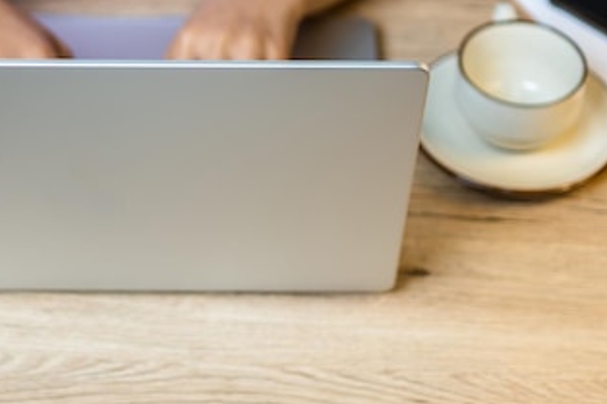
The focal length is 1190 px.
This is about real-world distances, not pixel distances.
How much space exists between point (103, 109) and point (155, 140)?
0.04 m

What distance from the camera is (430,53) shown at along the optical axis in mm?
908

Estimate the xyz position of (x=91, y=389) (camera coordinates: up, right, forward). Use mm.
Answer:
(-109, -124, 692)

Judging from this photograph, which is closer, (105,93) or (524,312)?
(105,93)

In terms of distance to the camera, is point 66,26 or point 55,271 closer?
point 55,271

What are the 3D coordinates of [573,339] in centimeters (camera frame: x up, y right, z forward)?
(-8, 16, 73)

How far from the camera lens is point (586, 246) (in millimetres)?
786

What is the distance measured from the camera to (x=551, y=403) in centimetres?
70

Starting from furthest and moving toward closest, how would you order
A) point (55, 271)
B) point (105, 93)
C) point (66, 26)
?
1. point (66, 26)
2. point (55, 271)
3. point (105, 93)

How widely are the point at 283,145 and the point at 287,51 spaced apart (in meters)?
0.24

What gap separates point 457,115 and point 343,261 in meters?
0.18

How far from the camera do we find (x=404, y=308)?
75cm

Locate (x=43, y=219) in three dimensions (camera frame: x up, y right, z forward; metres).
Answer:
(-0.01, -0.15, 0.68)

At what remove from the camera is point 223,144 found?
0.64m

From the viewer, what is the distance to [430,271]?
77 centimetres

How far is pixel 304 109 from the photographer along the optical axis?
2.06ft

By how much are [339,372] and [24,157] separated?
225mm

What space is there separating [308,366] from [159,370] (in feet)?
0.29

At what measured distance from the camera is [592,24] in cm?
92

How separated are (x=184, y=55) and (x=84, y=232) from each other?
0.19 metres

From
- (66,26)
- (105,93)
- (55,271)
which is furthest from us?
(66,26)

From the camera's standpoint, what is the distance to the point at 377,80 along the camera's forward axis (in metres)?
0.61
